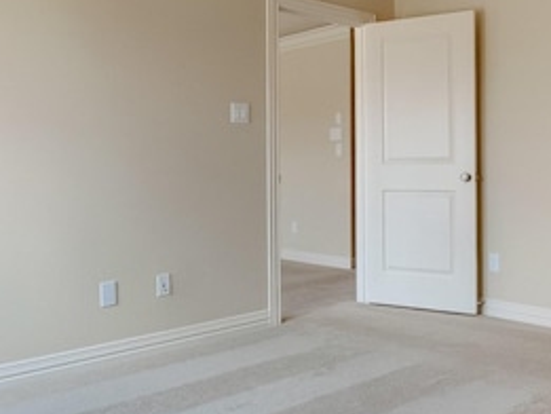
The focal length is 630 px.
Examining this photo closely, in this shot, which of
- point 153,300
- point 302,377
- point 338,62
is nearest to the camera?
point 302,377

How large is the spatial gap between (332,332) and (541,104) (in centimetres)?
189

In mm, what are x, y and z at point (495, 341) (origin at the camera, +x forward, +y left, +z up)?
(3553, -1241, -739)

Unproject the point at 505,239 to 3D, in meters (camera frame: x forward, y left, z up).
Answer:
(4.04, -1.51, -0.21)

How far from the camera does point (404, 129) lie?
170 inches

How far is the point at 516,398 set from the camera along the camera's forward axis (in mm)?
2694

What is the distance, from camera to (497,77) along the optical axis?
13.0 ft

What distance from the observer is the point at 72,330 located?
3.36 meters

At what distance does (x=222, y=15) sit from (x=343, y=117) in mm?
2600

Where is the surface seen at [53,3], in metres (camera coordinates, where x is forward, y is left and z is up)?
(3.14, 1.08, 1.02)

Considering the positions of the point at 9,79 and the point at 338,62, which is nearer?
the point at 9,79

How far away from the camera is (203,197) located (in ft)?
12.3

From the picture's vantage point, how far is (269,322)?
4068 millimetres

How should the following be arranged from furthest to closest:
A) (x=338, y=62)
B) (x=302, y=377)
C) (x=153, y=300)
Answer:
(x=338, y=62), (x=153, y=300), (x=302, y=377)

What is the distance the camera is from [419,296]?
436cm

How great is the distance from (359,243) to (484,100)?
4.44 feet

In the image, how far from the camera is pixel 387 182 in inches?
174

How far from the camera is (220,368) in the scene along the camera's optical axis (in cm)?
325

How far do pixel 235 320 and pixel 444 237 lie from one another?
1466 millimetres

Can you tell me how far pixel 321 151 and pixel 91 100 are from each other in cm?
338

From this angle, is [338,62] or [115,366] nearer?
[115,366]

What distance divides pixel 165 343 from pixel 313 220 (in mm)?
3087

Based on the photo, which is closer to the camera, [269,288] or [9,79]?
[9,79]
